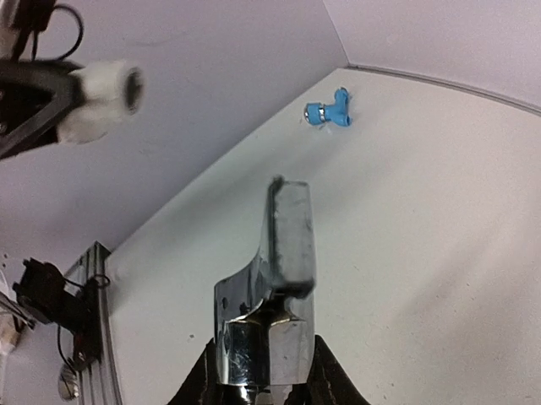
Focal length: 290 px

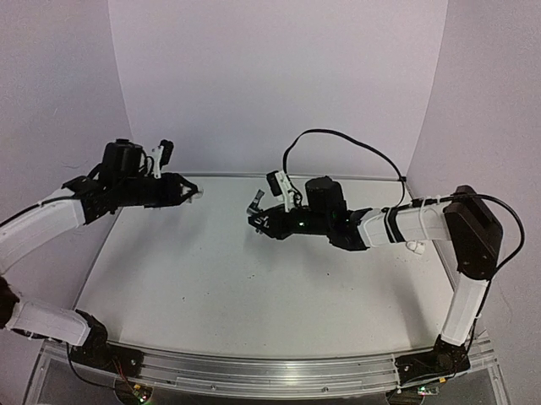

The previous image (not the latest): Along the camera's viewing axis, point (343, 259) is 310 millimeters out.
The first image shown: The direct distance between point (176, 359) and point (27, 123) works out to 312 millimeters.
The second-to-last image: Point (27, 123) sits 130 millimeters from the camera.
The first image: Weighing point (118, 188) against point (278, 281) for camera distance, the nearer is point (278, 281).
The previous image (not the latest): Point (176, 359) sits 321 millimeters from the camera.
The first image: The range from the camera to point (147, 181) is 575 millimeters.
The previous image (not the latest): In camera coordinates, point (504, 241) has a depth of 220 millimeters.
